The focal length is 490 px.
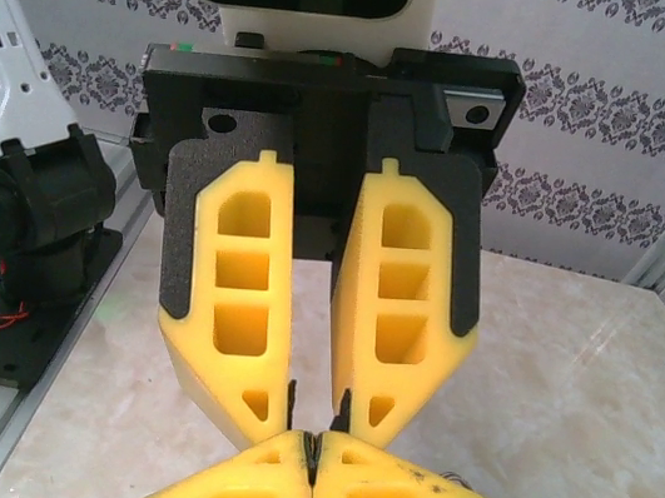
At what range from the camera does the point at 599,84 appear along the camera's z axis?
0.634m

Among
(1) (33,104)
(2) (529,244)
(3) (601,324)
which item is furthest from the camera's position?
(2) (529,244)

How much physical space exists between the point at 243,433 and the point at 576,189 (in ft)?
2.403

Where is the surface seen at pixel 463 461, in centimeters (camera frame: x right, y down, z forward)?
(10.9, 17.7, 40.4)

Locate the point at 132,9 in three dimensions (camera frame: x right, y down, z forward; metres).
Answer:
(-0.237, -0.283, 0.582)

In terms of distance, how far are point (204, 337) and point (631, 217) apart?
31.46 inches

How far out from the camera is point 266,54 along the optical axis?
0.406 ft

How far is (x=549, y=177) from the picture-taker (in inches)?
27.80

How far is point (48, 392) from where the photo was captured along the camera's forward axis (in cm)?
34.9

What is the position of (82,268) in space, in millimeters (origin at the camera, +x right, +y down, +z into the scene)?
(-213, 17, 409)

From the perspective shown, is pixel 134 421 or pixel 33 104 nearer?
pixel 33 104

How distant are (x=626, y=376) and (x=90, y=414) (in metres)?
0.549

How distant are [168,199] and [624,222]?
0.796 metres

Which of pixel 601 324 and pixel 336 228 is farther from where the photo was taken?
pixel 601 324

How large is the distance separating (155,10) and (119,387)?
445mm

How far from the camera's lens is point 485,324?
56.2 centimetres

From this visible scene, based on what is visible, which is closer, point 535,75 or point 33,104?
point 33,104

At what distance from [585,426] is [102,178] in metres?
0.488

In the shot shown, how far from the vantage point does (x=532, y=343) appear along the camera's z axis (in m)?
0.557

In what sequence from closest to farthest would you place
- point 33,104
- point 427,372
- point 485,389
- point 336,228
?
point 427,372 < point 336,228 < point 33,104 < point 485,389

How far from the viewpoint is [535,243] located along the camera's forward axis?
768 mm

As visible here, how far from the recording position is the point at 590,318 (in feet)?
2.073

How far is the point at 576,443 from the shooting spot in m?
0.453
